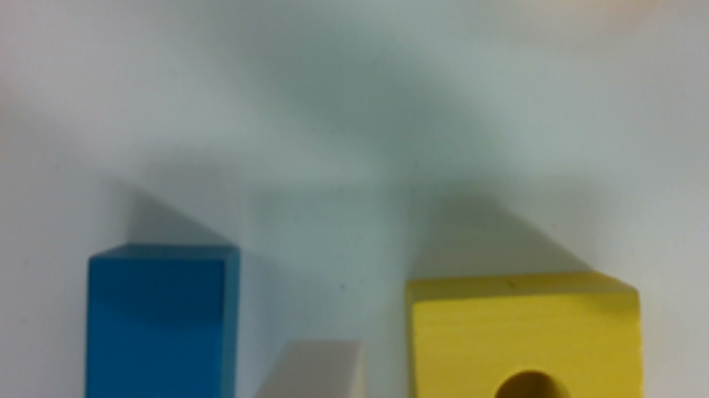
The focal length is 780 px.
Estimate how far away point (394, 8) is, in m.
0.199
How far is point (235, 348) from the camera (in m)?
0.192
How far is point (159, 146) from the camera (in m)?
0.197
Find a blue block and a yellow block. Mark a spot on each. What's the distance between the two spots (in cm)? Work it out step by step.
Blue block: pixel (164, 302), depth ~ 16.9 cm
Yellow block: pixel (526, 366), depth ~ 17.0 cm
Offset in the image plane ~ 7.9 cm
Depth offset = 17.0 - 16.9 = 0.1 cm
Total distance = sqrt(offset in the image plane**2 + depth offset**2) = sqrt(7.9**2 + 0.1**2) = 7.9 cm
